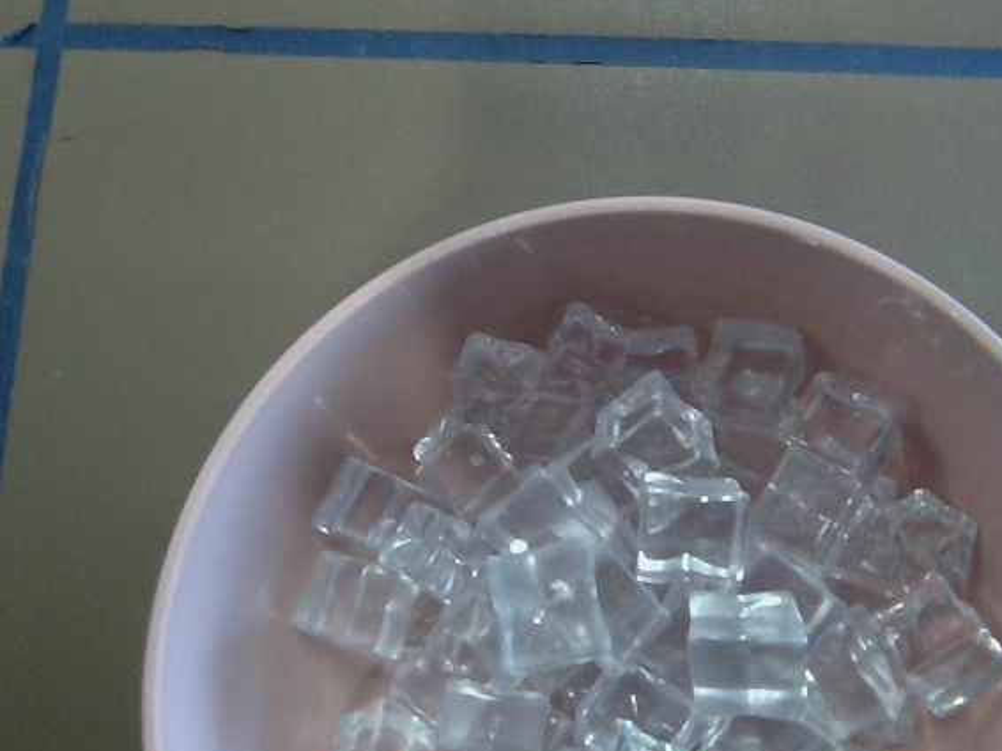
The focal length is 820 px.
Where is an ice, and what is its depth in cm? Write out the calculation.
Pixel: (949, 659)
Edge pixels: (903, 677), (981, 618)
Apparent size = √((981 − 903)² + (677 − 618)²) = 98 px
Physical size ≈ 2.4 cm
Depth = focal length × physical size ÷ apparent size = 820 × 2.4 ÷ 98 = 20.1 cm
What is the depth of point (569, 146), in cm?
27.6
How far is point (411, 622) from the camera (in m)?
0.219
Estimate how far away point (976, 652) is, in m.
0.196
